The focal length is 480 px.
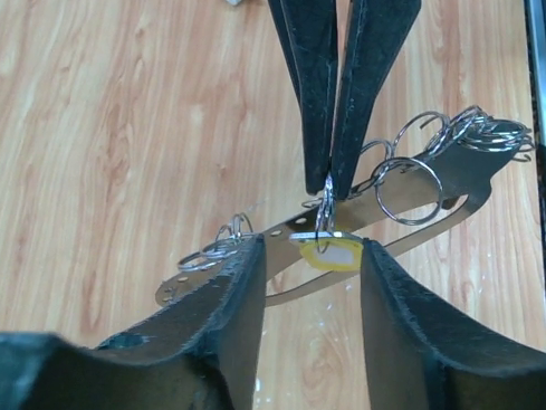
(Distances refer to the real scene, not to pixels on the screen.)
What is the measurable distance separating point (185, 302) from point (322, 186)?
2.54 inches

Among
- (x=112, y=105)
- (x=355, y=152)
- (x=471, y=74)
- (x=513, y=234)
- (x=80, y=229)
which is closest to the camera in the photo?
(x=355, y=152)

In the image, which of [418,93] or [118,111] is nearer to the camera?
[418,93]

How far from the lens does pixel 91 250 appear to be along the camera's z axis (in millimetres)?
436

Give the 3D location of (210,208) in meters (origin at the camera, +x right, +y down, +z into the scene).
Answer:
(-0.052, 0.003, 0.422)

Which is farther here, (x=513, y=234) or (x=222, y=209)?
(x=222, y=209)

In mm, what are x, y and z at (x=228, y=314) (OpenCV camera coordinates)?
(-8, 20, 90)

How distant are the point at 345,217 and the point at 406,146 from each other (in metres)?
0.256

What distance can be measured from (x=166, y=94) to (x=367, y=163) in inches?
8.02

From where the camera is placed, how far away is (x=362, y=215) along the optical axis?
0.163m

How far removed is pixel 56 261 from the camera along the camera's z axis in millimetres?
441

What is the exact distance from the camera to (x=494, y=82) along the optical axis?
0.396 meters

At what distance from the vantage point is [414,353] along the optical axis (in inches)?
2.84

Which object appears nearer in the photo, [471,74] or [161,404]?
[161,404]

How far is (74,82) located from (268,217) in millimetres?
250

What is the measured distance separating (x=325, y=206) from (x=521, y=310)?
0.266 m

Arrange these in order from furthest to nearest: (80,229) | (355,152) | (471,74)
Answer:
1. (80,229)
2. (471,74)
3. (355,152)

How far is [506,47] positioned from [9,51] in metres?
0.497

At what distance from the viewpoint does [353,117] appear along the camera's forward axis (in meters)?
0.133

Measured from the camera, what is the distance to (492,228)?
0.363m

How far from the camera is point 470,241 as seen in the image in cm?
36.4

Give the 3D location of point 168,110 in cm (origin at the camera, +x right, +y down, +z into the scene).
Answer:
(-9.7, -8.9, 46.1)

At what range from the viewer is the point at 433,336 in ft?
0.255
